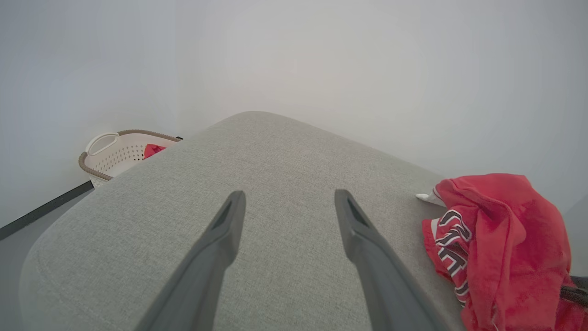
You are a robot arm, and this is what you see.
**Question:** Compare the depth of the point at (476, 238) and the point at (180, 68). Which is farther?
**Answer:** The point at (180, 68).

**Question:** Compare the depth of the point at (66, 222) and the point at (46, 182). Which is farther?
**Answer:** The point at (46, 182).

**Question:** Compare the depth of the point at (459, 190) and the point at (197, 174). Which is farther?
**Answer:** The point at (197, 174).

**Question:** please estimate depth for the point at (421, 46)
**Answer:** 549 mm or so.

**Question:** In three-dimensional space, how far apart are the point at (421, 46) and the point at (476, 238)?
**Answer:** About 500 mm apart.

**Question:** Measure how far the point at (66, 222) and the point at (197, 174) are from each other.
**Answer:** I get 142 mm.

